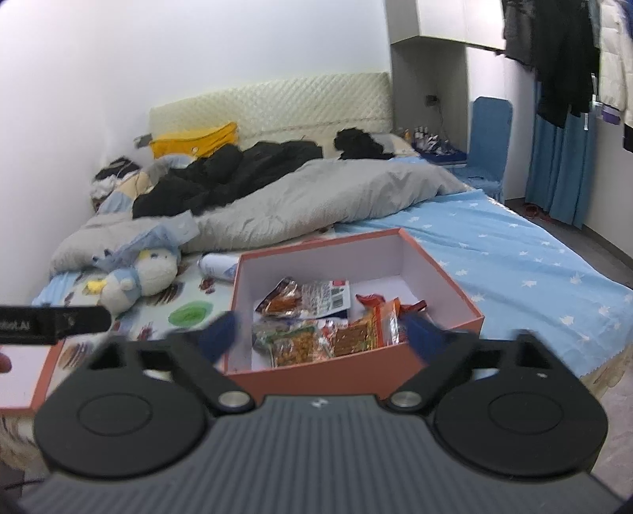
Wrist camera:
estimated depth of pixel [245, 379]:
0.299 m
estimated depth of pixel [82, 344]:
0.488 m
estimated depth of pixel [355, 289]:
0.613 m
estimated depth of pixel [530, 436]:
0.036 m
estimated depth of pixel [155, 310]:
0.606 m
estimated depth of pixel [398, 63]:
1.873 m
